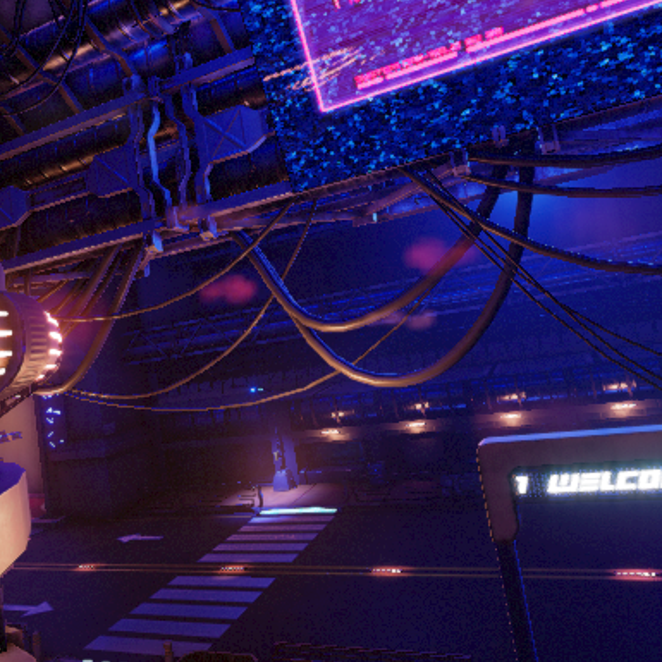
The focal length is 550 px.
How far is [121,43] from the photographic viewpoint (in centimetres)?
907

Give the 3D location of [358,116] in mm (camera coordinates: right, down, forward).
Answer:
(364, -2873, 7041)

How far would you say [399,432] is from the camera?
102ft

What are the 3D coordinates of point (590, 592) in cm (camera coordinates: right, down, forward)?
(767, 760, 1737)

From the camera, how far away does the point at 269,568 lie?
2284cm

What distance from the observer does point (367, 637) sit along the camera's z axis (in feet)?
55.6

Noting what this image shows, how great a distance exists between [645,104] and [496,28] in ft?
7.57

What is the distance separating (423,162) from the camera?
796cm

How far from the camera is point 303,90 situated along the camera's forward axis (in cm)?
712

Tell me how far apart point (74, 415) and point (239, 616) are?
20354 millimetres

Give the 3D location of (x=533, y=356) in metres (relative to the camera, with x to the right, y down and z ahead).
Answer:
(10.15, 1.13, 28.07)

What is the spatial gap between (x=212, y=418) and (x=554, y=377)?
20294mm

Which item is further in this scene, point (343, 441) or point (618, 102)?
point (343, 441)

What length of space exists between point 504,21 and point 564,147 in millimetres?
2649

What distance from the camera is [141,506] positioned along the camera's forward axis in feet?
113

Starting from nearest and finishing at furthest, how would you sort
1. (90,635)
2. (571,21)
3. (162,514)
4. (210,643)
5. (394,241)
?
(571,21)
(210,643)
(90,635)
(162,514)
(394,241)

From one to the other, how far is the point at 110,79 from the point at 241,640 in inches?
640

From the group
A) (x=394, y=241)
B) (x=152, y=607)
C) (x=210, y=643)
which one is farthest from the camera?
(x=394, y=241)

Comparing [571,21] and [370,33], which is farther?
[370,33]

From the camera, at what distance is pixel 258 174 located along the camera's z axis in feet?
28.0

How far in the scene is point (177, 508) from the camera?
107 ft

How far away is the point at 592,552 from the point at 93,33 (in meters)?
21.0

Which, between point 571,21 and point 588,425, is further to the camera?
point 588,425
